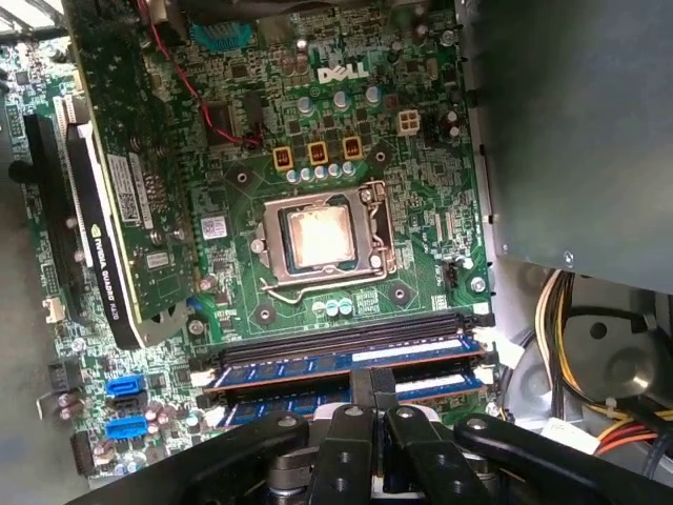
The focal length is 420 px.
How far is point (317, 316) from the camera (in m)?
0.231
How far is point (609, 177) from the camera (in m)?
0.131
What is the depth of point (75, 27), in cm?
14.8
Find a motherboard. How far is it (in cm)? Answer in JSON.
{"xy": [269, 174], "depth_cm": 22.3}
